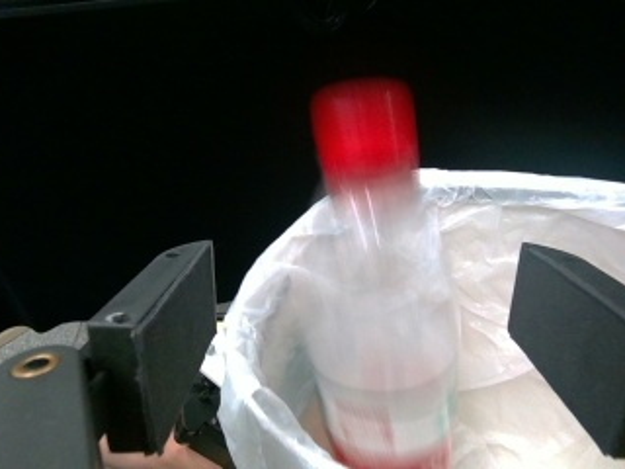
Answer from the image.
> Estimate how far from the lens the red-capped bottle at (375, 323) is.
I'd say 21.3 centimeters.
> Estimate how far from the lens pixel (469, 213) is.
I'd say 23.8 centimeters.
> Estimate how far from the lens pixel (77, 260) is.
I'd say 113.8 centimeters.
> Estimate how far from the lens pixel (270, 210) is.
I'd say 108.4 centimeters.
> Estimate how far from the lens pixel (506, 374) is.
I'd say 27.3 centimeters.
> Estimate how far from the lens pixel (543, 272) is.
I'd say 8.7 centimeters.
